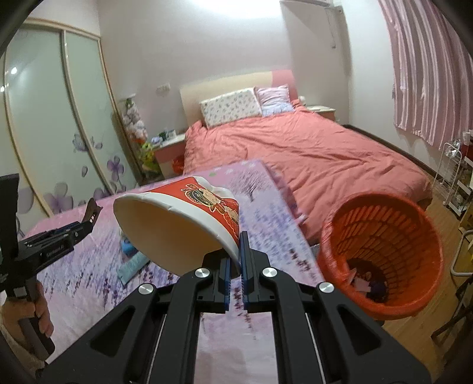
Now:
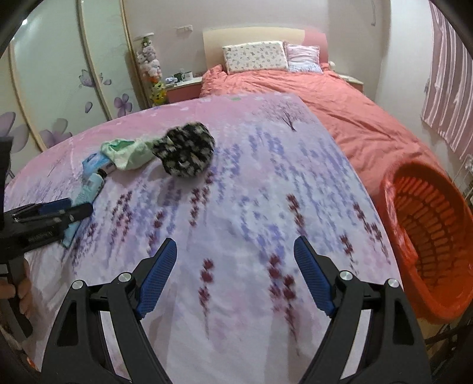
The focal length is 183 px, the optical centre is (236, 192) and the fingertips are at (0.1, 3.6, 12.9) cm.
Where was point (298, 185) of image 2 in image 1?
[251, 245]
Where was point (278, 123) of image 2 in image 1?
[241, 196]
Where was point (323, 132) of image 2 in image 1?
[275, 197]
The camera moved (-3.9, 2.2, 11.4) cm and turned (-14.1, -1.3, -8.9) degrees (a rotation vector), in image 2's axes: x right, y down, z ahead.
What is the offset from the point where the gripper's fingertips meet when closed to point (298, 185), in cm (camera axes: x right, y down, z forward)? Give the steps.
In image 1: (251, 245)
Lens distortion: small
Without the rotation = (251, 245) rotated by (14.1, 1.3, 8.9) degrees = (250, 201)
Shift in x = 250 - 298 = -48 px
Pixels from centre = 250 - 236 = 14 px
Depth = (focal length * move right - pixels from centre * move ahead) / shift = (183 * (-3.9) - 14 * 11.4) / (-48) = (-713.7 - 159.6) / (-48) = -873.3 / (-48) = 18.2 cm
Right of the camera ~ 6.4 cm
Down from the camera ~ -0.7 cm
Offset = (right, down, depth) - fingertips = (6.4, -0.7, 18.2) - (0.1, 3.6, 12.9) = (6.3, -4.3, 5.3) cm
Is that point where the fingertips would close? no
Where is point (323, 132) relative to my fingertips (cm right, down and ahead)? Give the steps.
In image 1: (275, 197)
Lens distortion: too large to triangulate
Depth ~ 24.3 cm
Right of the camera ~ 13.1 cm
Down from the camera ~ -9.2 cm
Offset = (right, down, depth) - fingertips = (13.1, -9.2, 24.3) - (0.1, 3.6, 12.9) = (13.0, -12.8, 11.4) cm
Is that point where the fingertips would close? no
